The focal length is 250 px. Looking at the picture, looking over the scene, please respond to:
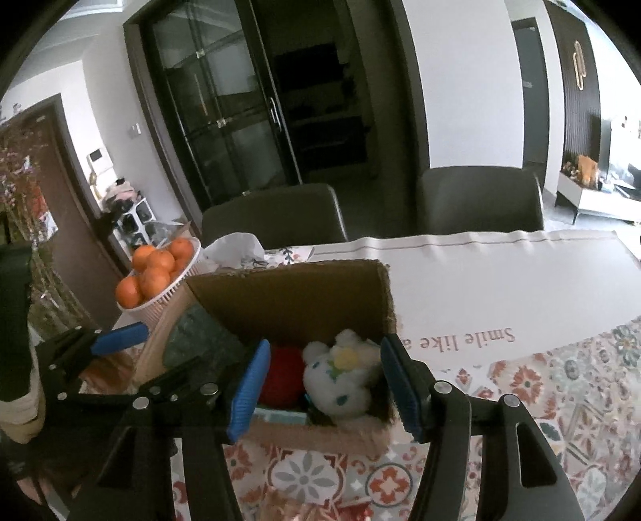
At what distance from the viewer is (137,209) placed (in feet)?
4.39

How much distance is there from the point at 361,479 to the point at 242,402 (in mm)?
216

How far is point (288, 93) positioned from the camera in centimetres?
110.6

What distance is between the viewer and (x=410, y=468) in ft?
0.62

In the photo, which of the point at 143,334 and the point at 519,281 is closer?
the point at 143,334

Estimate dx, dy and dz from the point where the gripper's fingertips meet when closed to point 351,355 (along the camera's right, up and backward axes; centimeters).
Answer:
(2.6, -4.2, -10.8)

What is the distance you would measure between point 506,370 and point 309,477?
270 millimetres

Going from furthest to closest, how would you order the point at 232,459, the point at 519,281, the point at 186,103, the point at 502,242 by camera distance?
the point at 186,103
the point at 502,242
the point at 519,281
the point at 232,459

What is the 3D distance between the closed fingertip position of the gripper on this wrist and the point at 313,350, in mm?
176

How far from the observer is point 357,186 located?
1481 mm

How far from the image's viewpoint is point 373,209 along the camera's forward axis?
61.70 inches

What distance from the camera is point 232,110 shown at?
3.647 ft

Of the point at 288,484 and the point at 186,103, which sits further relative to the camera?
the point at 186,103

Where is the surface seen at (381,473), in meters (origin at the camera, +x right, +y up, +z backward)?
(0.060, -0.208, -0.193)

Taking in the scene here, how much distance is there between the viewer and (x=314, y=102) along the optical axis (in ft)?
3.77

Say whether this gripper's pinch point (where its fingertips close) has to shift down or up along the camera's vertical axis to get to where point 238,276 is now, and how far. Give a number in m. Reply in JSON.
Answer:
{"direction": "up", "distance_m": 0.036}

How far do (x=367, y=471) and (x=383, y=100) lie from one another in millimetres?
1501

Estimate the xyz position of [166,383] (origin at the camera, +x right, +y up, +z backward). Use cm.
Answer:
(-8.9, -6.0, -10.9)

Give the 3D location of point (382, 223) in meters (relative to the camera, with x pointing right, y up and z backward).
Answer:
(0.399, 0.360, -1.622)

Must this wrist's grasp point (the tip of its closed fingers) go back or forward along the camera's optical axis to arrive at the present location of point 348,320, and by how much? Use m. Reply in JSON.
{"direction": "forward", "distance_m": 0.140}

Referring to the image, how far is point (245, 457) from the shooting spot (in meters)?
0.23

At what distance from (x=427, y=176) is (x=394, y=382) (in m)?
0.51

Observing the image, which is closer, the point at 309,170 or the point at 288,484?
the point at 288,484

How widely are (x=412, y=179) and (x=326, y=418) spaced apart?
1.46 meters

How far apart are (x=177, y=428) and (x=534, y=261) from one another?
54.5cm

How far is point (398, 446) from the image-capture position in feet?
0.70

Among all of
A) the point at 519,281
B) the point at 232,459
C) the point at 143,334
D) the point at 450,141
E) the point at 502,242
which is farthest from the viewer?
the point at 450,141
